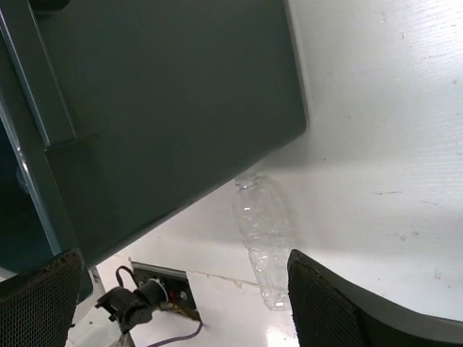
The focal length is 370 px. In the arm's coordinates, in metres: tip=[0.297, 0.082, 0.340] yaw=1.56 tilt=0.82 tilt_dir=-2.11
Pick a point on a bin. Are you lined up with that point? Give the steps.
Bin: at (163, 96)
Going straight down, the gripper lands at: (423, 113)
Error right in the image: about -0.124 m
Error up in the image: about 0.031 m
Image right, in the arm's axes = (cos(yaw), sin(yaw)) = (cos(1.56), sin(1.56)) = (0.011, 1.000)
Image up, in the arm's axes = (-sin(yaw), cos(yaw)) = (-1.000, 0.011)
Move = error right * image right + error up * image up = -0.124 * (0.011, 1.000) + 0.031 * (-1.000, 0.011) = (-0.032, -0.124) m
New position = tip + move = (0.297, 0.082) + (-0.032, -0.124) = (0.265, -0.042) m
Length of the move = sqrt((-0.032)^2 + (-0.124)^2) = 0.128 m
Lined up (within 0.02 m)? 0.128 >= 0.02, so no
